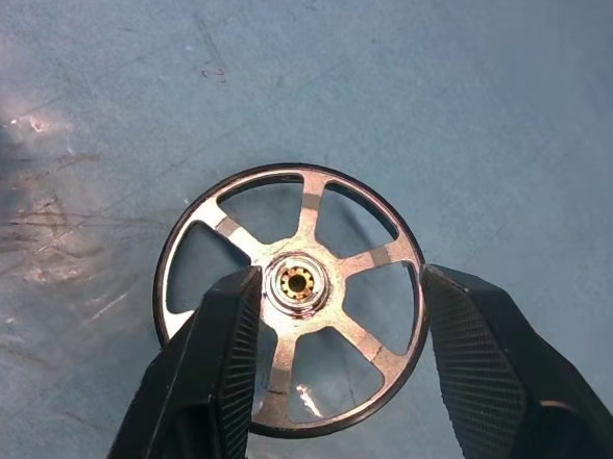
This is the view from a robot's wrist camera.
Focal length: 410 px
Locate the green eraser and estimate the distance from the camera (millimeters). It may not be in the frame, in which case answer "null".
null
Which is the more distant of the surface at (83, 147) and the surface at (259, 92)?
The surface at (259, 92).
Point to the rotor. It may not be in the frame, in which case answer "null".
(310, 241)
